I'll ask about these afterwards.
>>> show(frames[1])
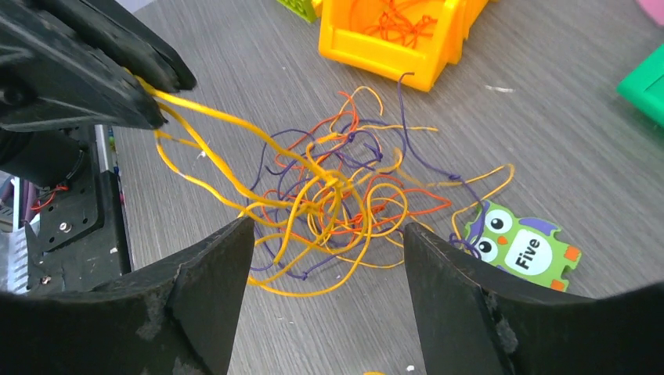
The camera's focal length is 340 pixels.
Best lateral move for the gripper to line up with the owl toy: right.
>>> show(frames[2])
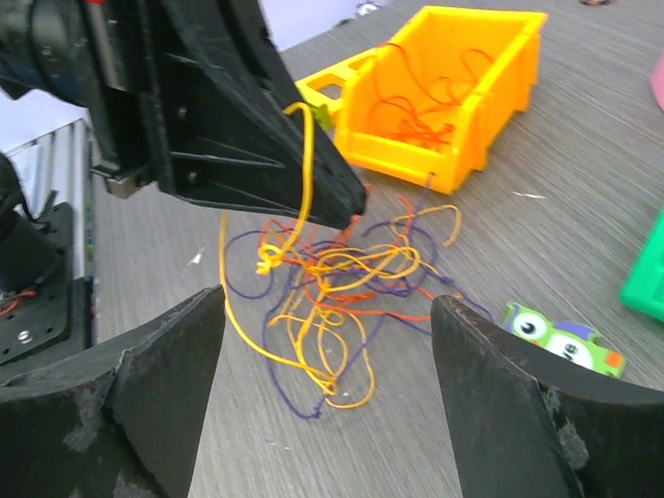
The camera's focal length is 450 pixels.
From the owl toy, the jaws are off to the left as seen in the photo.
